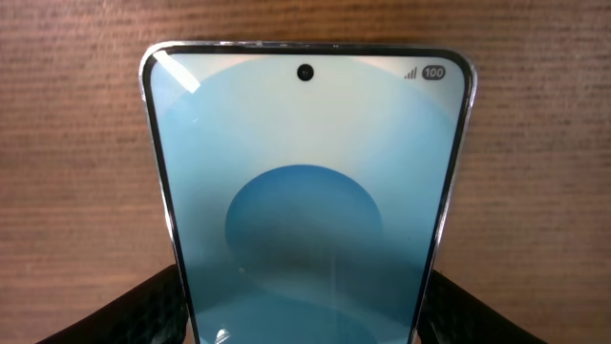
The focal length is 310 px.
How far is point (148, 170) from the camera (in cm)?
8.4
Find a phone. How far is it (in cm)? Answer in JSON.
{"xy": [308, 130], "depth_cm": 6.8}
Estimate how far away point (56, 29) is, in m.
0.070
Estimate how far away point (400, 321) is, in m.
0.090
